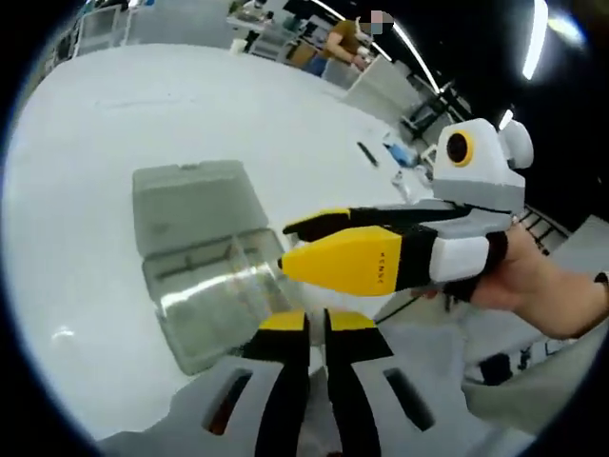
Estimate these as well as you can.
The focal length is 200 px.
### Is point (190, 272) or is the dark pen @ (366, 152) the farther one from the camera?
The dark pen @ (366, 152) is the more distant one.

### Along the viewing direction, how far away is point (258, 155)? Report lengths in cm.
Roughly 37.0 cm from the viewpoint.

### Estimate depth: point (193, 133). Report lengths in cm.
Depth: 30.5 cm.

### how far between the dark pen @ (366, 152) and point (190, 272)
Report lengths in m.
About 0.660 m apart.

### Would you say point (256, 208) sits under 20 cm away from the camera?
no

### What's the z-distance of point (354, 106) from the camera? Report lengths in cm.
Approximately 104.4 cm.

